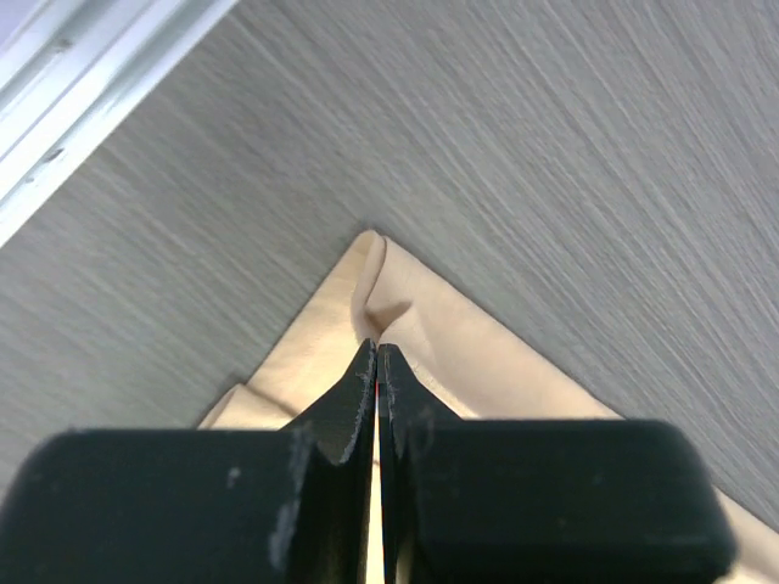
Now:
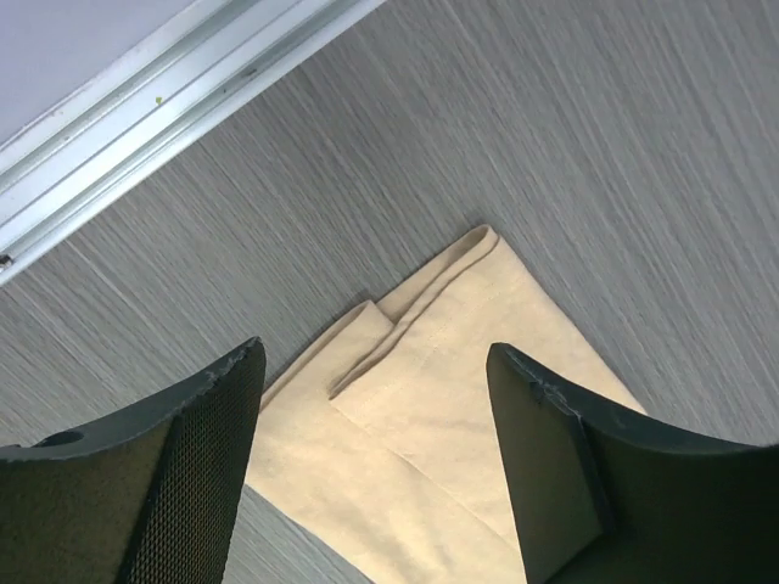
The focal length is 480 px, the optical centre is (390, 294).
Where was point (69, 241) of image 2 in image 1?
out of view
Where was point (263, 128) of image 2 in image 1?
[77, 222]
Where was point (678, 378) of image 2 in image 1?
[592, 384]
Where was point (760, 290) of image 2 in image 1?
[656, 279]
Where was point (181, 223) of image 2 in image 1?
[6, 344]
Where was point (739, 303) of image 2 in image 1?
[639, 297]
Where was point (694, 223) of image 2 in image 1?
[578, 227]
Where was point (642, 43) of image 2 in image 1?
[486, 51]
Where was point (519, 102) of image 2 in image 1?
[364, 139]
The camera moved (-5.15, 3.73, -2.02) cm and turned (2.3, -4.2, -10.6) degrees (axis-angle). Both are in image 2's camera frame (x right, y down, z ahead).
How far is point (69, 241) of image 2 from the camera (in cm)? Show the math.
In image 1: out of view, so can't triangulate
Estimated depth ≈ 23.9 cm
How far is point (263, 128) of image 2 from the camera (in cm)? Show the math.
In image 1: (77, 222)
Lens distortion: small
With the camera's turn undone = (77, 222) rotated by (-2.3, 4.2, 10.6) degrees = (142, 194)
Disparity in x = 142 - 263 = -121 px
Pixels from centre = 142 - 390 = -248 px
Depth = (focal length · move right - pixels from centre · move ahead) / disparity = (480 · (-5.15) - (-248) · (-2.02)) / (-121) = (-2472 - 500.96) / (-121) = -2972.96 / (-121) = 24.6 cm
